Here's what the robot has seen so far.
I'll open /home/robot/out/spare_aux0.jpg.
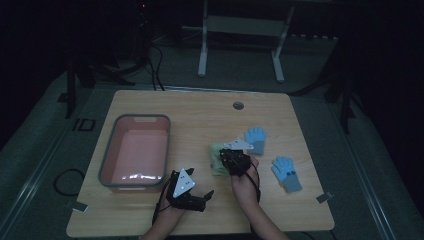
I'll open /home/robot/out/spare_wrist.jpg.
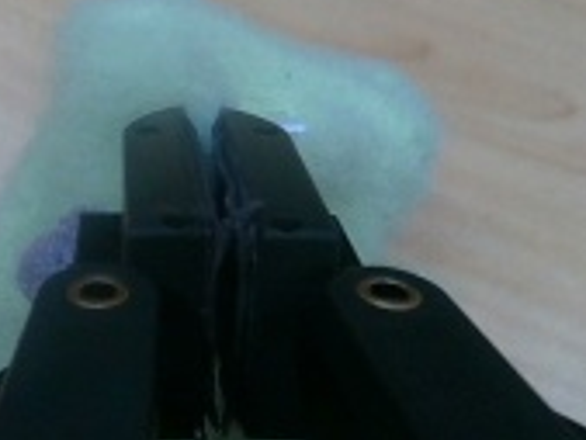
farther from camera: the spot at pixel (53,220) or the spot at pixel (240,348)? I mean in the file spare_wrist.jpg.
The spot at pixel (53,220)
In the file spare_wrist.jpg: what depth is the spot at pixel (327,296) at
About 3.0 in
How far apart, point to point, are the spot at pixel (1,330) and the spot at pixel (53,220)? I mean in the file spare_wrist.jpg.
About 1.1 in
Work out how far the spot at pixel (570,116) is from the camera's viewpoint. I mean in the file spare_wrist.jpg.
About 9.2 in
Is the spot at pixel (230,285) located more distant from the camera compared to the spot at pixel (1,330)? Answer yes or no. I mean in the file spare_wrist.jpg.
No
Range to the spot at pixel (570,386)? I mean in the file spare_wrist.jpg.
About 7.6 in
